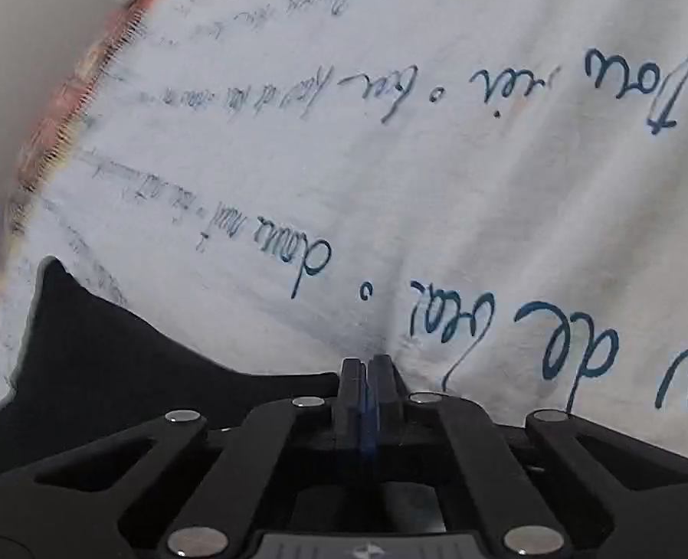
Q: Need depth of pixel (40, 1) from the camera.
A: Estimated at 1.84 m.
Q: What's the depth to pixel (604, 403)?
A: 0.10 m from the camera.
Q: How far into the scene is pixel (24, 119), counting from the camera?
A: Close to 1.99 m.
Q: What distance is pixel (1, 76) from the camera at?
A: About 1.88 m from the camera.
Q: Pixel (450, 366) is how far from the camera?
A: Its depth is about 0.13 m.
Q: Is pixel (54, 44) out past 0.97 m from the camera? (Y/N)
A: Y
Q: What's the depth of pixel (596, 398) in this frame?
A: It's about 0.11 m away.
